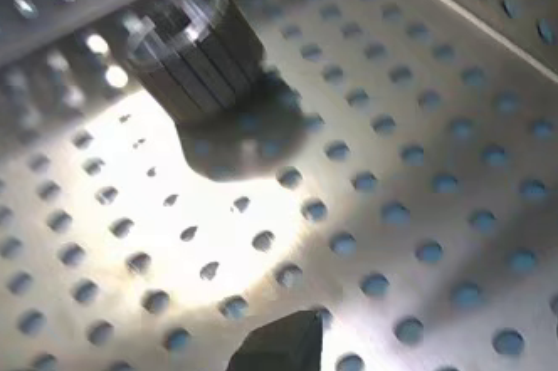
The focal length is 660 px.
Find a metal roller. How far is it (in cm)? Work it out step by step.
Location: (195, 54)
Edges: (146, 90), (242, 15)
Size in pixels = sqrt((242 - 146)^2 + (90 - 15)^2) = 122 px
Real size: about 3.5 cm
Distance from the camera = focal length * real size / size in pixels = 660 * 3.5 / 122 = 18.9 cm
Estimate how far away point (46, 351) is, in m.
0.159
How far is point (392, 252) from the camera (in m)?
0.158
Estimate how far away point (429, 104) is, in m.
0.184
